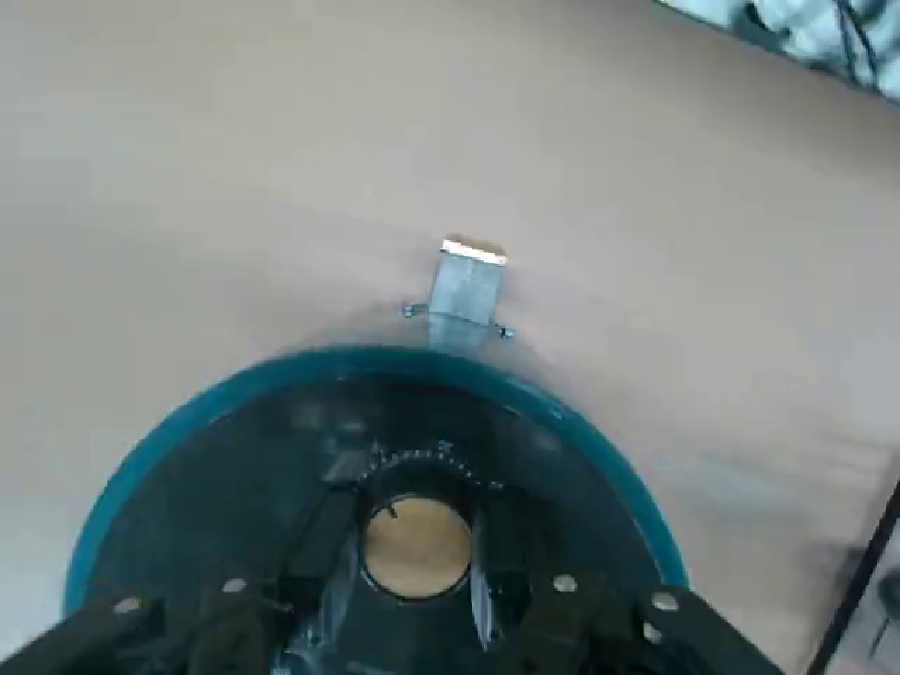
| the round gold-tan knob depth estimate (inches) | 6 |
